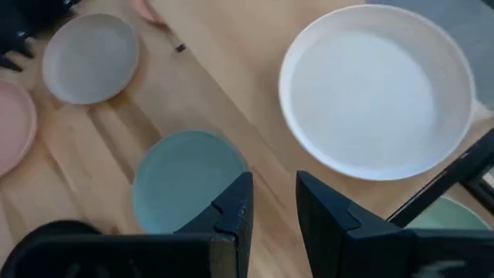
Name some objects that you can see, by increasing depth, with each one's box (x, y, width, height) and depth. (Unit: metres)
white bowl: [279, 5, 196, 175], 0.262 m
light green plate: [407, 197, 83, 33], 0.351 m
teal plate: [133, 131, 115, 103], 0.417 m
pink plate: [0, 80, 36, 97], 0.464 m
white bowl: [42, 14, 97, 90], 0.482 m

